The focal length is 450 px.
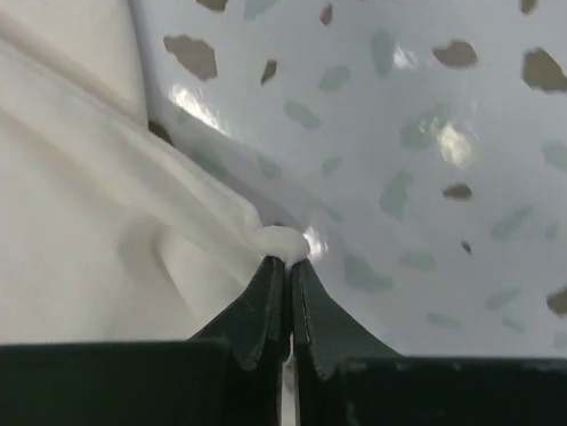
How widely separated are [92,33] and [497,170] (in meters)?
0.149

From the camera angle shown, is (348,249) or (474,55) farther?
(348,249)

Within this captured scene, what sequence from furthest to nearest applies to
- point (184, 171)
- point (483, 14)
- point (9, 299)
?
1. point (9, 299)
2. point (184, 171)
3. point (483, 14)

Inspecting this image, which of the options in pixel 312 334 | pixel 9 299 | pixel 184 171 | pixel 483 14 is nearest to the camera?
pixel 312 334

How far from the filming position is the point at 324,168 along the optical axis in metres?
0.166

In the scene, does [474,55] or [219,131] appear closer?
[474,55]

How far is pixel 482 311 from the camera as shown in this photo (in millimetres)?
182

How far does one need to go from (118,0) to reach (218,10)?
3.3 cm

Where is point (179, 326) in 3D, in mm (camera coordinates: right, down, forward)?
(-43, 47, 185)

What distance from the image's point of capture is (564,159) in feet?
0.506

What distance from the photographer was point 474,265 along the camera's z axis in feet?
0.572

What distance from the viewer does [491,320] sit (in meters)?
0.183

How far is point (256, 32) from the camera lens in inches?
5.93

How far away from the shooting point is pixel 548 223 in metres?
0.164

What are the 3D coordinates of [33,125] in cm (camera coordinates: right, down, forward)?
(-9.0, -3.2, 16.3)

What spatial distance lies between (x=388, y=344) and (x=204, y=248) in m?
0.090

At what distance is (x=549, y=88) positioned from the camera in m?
0.146

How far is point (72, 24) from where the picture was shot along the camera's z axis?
0.153 meters

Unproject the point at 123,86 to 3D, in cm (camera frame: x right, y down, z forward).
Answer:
(-5.6, -4.4, 15.8)

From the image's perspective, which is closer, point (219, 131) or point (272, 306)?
point (272, 306)

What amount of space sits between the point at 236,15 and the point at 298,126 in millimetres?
42

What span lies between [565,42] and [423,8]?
47 millimetres

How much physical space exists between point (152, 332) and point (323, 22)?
0.456ft
